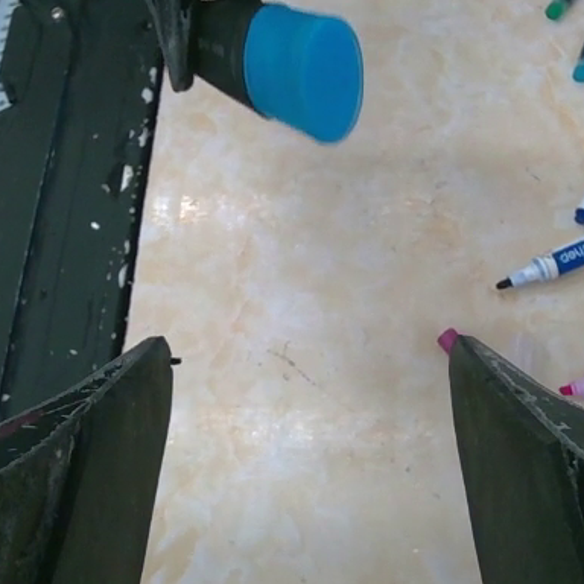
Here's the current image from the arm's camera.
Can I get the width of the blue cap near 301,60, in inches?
0.9 in.

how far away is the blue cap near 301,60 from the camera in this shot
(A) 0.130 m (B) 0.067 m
A

